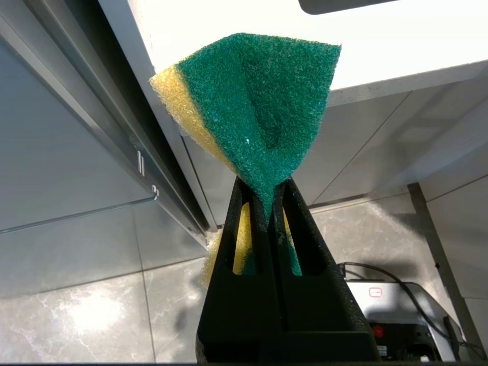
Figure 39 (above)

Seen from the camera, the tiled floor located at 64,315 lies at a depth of 103.1 cm.
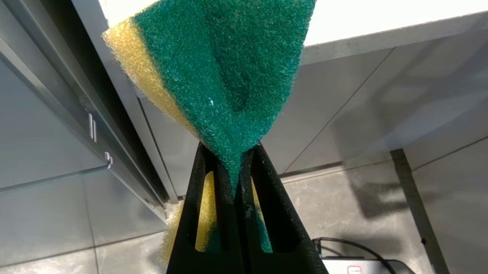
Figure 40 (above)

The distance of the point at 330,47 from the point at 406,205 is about 97.8 cm.
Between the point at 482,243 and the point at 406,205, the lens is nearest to the point at 482,243.
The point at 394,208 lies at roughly 120.2 cm from the camera.
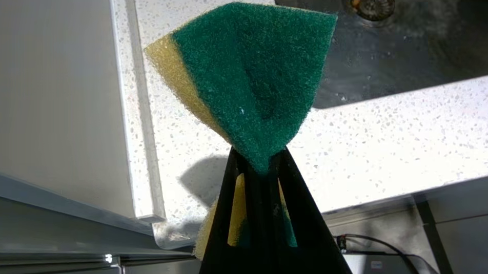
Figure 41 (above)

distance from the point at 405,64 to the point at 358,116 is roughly 37.0 cm
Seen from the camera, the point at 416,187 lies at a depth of 31.8 cm.
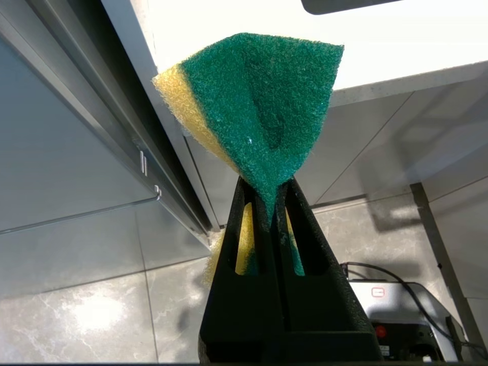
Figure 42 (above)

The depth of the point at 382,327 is 80.9 cm.
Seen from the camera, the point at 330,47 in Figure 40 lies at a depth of 38.2 cm.
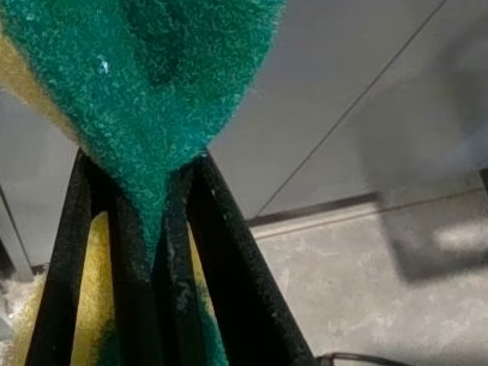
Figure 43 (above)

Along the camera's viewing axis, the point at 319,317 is 118.4 cm out.
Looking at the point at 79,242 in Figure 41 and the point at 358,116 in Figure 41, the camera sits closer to the point at 79,242 in Figure 41.
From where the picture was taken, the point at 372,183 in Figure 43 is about 108.7 cm away.
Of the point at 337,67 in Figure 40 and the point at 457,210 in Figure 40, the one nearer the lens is the point at 337,67 in Figure 40.
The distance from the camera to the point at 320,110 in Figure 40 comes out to 61.2 cm.
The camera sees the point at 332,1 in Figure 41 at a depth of 69.9 cm.
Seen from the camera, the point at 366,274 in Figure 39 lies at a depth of 110.6 cm.
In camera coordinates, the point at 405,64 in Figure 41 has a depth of 64.1 cm.
